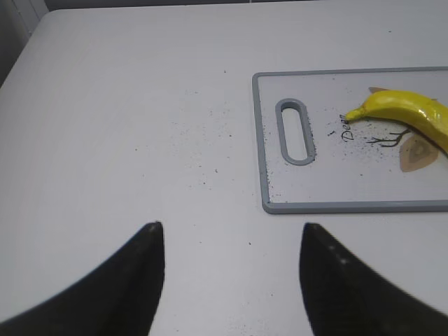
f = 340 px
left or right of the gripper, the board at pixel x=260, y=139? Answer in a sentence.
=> The lateral correction needed for the board at pixel x=260, y=139 is to the right.
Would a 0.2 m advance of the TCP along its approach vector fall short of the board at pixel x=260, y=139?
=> Yes.
